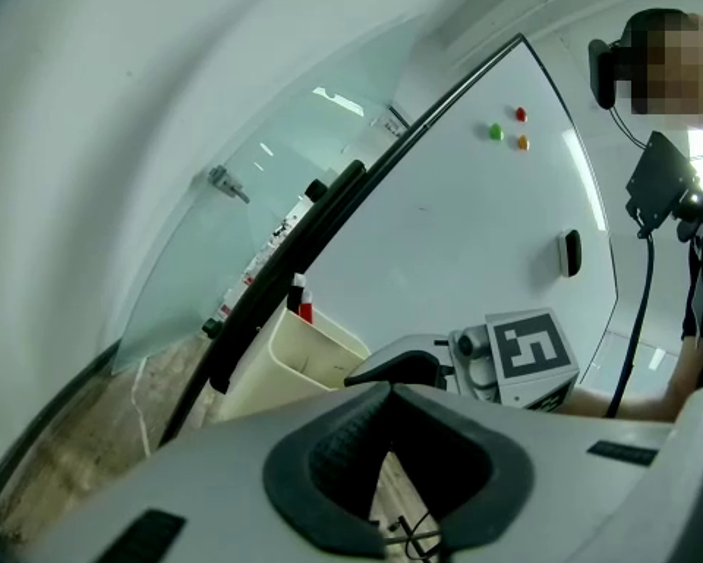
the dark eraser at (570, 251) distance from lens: 33.9 cm
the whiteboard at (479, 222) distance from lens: 29.3 cm
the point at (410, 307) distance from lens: 29.3 cm
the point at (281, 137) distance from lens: 87.2 cm
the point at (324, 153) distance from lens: 124.9 cm
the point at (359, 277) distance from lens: 26.8 cm
